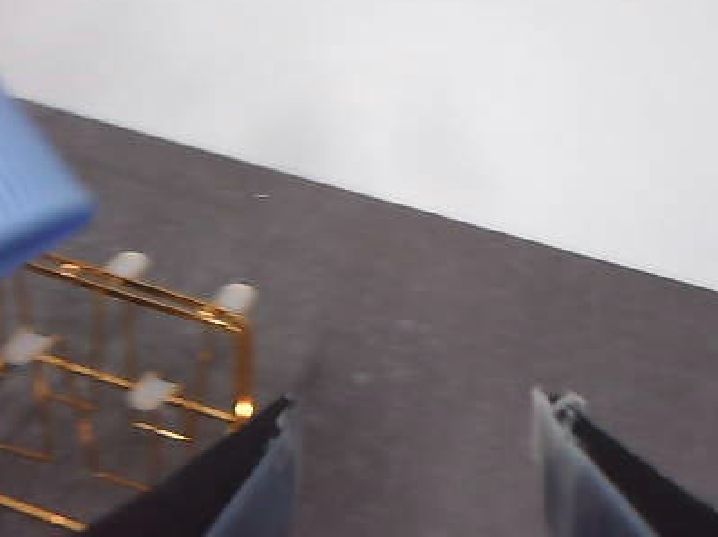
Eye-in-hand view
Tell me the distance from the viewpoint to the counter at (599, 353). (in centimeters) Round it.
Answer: 76 cm
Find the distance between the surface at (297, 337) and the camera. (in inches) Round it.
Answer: 29 in
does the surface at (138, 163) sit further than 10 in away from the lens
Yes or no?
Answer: yes
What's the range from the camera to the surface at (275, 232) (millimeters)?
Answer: 845 mm
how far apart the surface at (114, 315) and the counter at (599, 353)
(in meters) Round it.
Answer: 0.44 m
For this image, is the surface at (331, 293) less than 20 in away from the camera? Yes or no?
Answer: no
